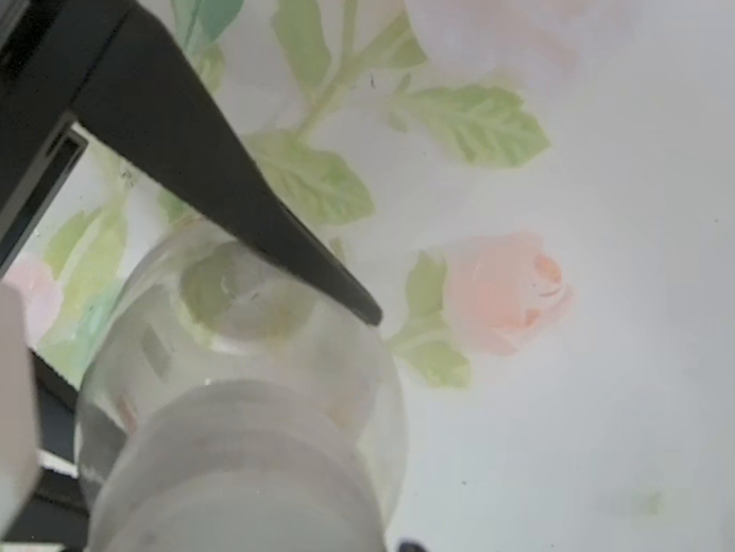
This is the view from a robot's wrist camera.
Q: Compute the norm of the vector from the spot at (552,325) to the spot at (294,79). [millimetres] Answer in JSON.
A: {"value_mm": 137}
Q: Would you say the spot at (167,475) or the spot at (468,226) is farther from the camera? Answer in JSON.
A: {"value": "spot at (468,226)"}
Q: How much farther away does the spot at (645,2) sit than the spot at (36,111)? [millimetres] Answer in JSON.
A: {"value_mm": 175}
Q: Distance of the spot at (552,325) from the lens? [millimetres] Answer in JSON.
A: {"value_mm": 306}
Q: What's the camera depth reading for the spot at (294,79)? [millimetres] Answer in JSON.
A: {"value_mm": 262}
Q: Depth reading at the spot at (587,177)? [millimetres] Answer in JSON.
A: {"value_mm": 294}
